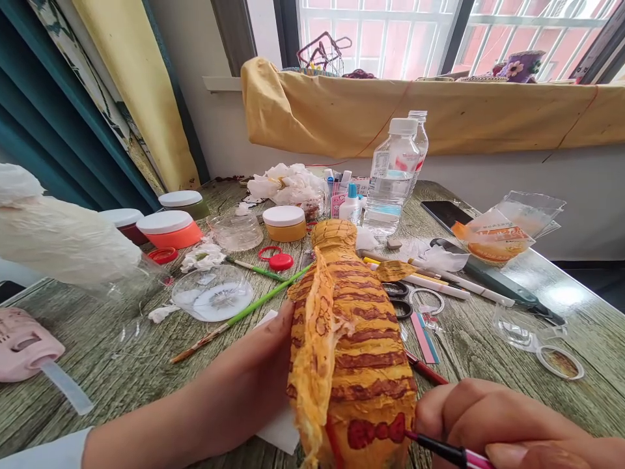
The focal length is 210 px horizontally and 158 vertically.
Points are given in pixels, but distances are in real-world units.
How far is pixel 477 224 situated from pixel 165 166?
23.29 inches

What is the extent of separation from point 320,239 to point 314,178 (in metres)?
0.24

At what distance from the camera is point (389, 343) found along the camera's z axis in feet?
0.33

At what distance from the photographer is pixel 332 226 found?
181 mm

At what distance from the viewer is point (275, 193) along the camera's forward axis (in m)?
0.40

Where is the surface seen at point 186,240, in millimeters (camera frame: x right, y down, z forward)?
(-192, 13, 353)

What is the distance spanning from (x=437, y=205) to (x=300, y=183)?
1.020 feet

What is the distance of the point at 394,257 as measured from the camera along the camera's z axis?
11.78 inches

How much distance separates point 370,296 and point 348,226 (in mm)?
86

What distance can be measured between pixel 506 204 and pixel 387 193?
0.552 ft

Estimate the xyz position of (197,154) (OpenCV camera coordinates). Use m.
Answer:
(-0.288, -0.273, 0.576)

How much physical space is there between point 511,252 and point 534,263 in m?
0.07

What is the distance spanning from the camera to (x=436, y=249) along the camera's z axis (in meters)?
0.26

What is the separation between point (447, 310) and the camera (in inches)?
8.40

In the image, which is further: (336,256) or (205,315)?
(205,315)

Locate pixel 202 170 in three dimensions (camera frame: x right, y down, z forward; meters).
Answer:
(-0.297, -0.234, 0.618)

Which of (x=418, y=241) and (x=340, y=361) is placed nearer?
(x=340, y=361)

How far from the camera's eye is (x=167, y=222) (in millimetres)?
335

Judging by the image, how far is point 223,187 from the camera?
0.60 meters

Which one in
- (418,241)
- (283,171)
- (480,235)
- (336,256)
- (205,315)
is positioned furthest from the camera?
(283,171)

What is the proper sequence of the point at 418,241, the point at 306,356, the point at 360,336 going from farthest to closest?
the point at 418,241 > the point at 360,336 > the point at 306,356

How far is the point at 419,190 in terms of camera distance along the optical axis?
53.2 cm

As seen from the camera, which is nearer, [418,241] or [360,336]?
[360,336]
